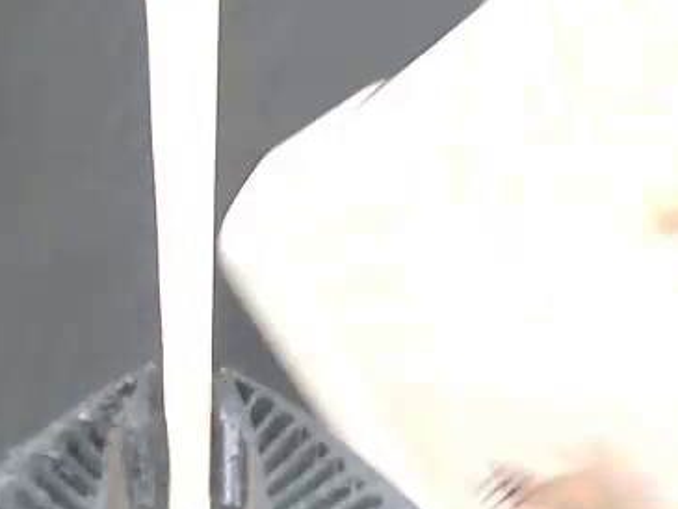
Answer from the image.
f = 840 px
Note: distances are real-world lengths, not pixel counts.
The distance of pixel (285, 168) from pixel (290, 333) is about 5 cm.
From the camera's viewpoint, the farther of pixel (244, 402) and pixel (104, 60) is pixel (104, 60).
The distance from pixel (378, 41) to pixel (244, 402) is 17 cm.
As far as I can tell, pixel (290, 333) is 25 cm from the camera.
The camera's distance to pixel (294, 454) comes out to 11 cm.
